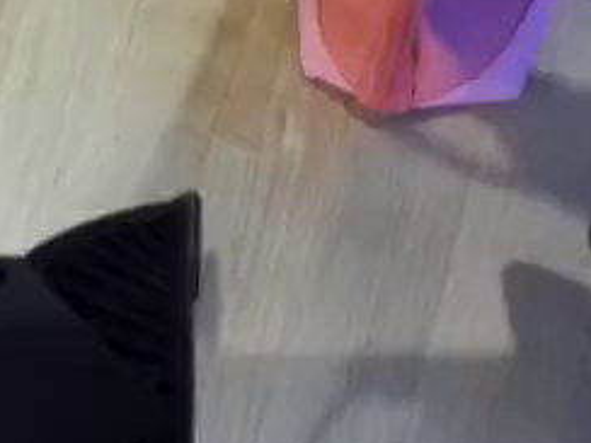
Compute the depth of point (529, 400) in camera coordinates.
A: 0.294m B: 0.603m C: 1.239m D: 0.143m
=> A
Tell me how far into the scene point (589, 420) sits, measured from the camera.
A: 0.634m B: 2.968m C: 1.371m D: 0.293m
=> D
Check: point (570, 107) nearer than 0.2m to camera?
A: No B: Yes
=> A
